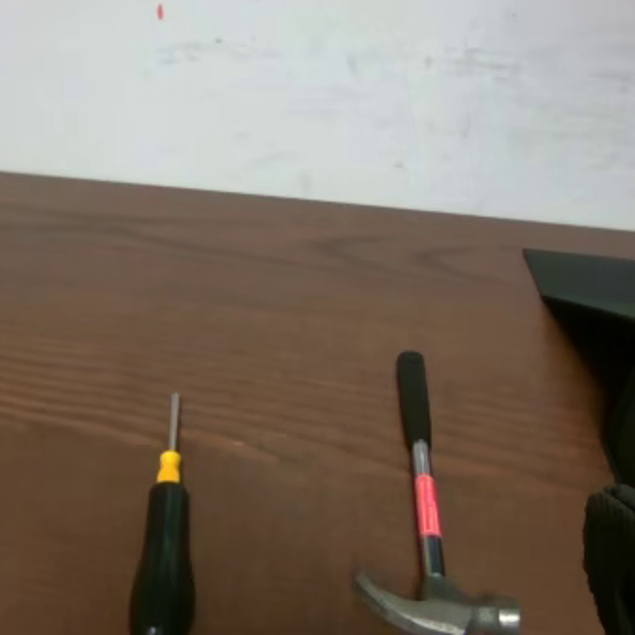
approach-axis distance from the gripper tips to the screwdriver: 3.5 in
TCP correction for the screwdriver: 2.0 in to the left, 5.4 in down
